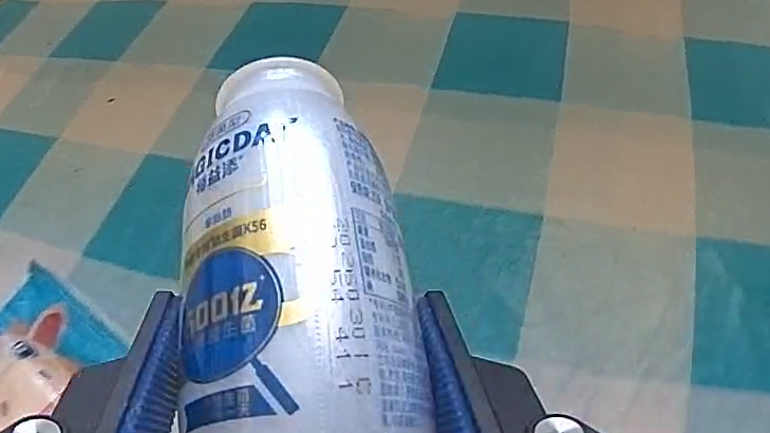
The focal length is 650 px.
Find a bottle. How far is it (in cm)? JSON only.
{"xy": [305, 398], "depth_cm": 8.5}
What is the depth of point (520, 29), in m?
0.285
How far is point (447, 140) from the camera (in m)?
0.249
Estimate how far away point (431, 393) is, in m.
0.094
